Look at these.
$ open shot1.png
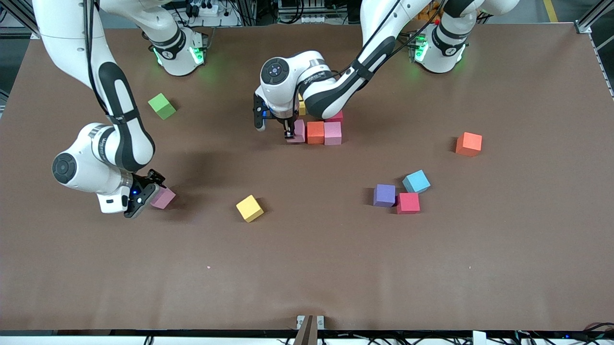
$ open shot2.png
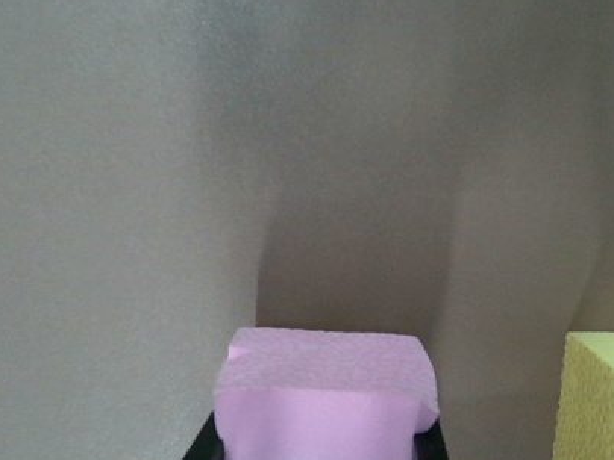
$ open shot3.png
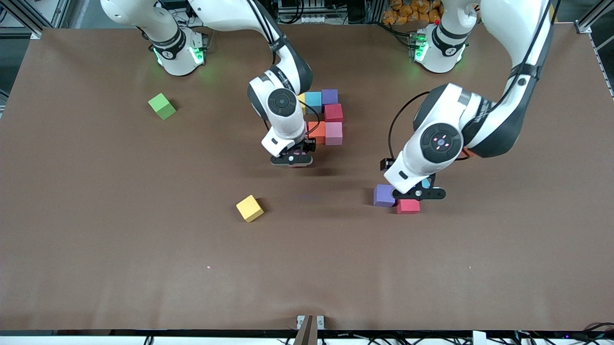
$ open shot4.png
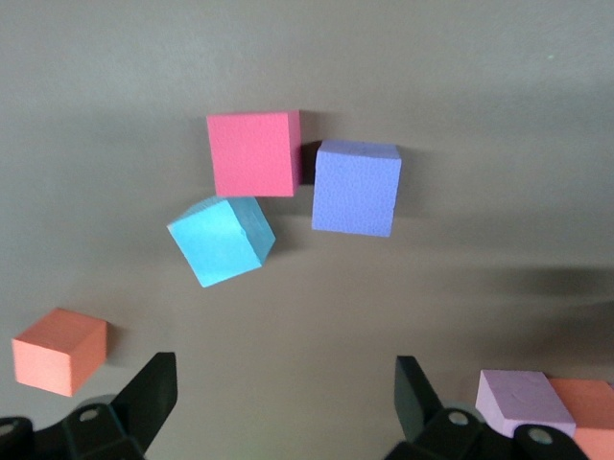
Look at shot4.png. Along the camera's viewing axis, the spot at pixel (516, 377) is 37.1 centimeters out.
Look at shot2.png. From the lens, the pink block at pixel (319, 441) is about 14.0 centimeters away.
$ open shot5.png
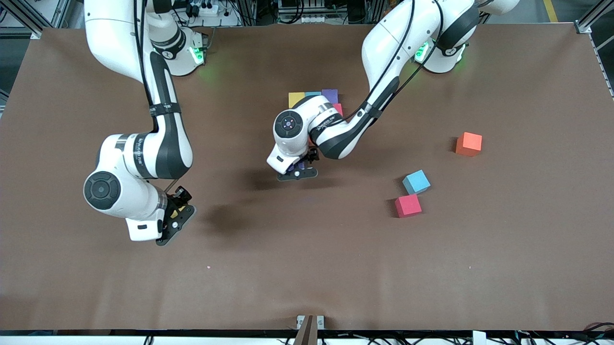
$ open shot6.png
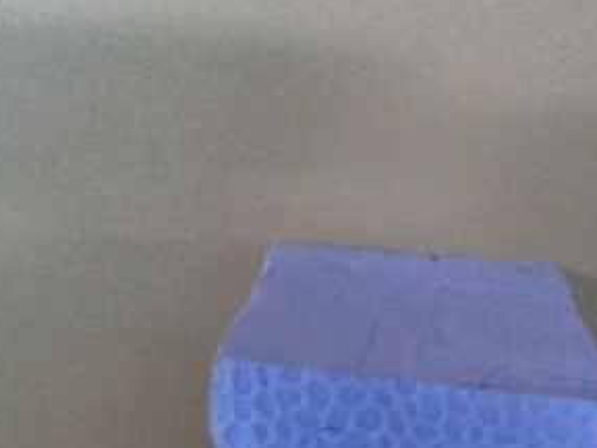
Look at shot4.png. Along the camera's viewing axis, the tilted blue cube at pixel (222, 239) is 29.9 centimeters out.
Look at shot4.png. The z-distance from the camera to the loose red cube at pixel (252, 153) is 27.0 centimeters.
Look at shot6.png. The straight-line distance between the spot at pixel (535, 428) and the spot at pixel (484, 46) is 7.6 centimeters.
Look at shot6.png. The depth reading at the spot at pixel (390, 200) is 16.5 centimeters.
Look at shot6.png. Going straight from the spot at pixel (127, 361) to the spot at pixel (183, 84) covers 6.3 centimeters.
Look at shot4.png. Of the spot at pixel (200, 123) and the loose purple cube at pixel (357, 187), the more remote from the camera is the spot at pixel (200, 123).
